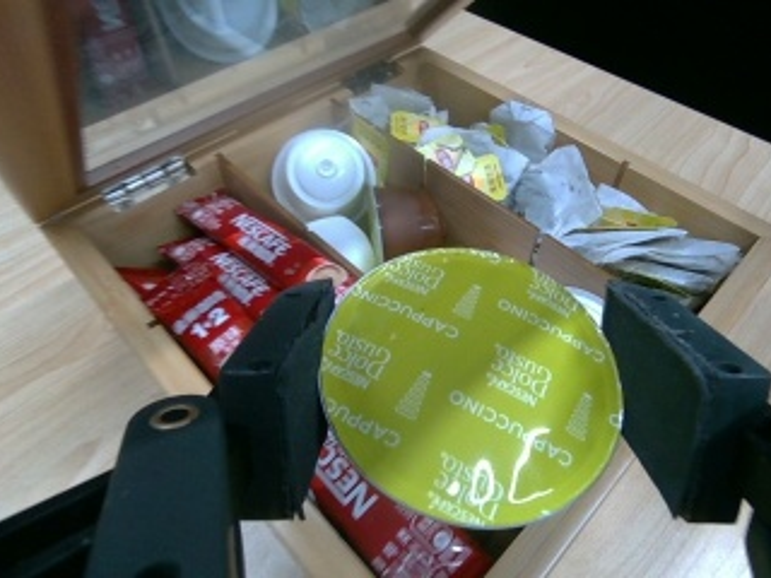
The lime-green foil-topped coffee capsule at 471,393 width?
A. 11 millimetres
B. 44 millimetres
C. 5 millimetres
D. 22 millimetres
B
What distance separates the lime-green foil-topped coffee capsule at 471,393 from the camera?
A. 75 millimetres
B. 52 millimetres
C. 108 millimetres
A
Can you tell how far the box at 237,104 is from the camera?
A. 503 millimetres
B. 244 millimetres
B
